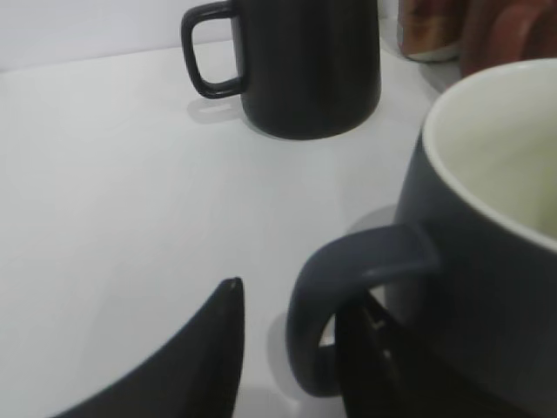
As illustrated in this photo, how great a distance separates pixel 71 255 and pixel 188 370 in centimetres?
15.5

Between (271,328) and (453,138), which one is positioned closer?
(453,138)

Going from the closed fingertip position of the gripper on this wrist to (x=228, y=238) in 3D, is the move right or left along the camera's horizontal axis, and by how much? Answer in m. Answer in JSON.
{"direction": "left", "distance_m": 0.026}

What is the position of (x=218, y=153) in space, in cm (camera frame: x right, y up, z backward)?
(-3.6, 2.4, -25.6)

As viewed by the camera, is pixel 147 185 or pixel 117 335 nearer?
pixel 117 335

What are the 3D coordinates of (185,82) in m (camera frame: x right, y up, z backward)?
(-0.073, 0.088, -0.337)

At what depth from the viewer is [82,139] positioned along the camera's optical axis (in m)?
0.288

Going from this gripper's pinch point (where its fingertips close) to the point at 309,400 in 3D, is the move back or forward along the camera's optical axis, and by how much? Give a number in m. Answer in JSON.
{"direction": "forward", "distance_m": 0.020}

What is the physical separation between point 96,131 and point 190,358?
9.94 inches

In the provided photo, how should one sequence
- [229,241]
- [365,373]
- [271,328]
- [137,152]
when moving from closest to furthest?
1. [365,373]
2. [271,328]
3. [229,241]
4. [137,152]

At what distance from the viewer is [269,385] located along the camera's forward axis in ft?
0.476

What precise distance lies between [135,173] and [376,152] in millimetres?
139

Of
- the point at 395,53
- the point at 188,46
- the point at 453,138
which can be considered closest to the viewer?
the point at 453,138

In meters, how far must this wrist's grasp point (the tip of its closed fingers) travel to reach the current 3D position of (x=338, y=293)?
0.028

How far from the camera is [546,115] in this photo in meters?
0.132

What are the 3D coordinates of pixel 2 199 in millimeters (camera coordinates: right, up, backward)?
(-158, -3, -247)

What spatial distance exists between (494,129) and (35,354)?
18.2cm

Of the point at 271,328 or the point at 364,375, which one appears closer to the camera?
the point at 364,375

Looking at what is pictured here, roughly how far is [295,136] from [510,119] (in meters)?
0.137

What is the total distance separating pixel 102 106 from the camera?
322 mm

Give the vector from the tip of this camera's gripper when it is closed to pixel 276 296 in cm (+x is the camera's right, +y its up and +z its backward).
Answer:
(-0.4, -0.6, -5.2)

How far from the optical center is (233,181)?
233 millimetres

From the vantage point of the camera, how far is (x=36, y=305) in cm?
18.4

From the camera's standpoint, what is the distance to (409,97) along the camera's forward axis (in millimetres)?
279

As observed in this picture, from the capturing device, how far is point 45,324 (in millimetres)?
176

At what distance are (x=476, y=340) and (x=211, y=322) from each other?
5.9 centimetres

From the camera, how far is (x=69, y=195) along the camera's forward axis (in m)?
0.242
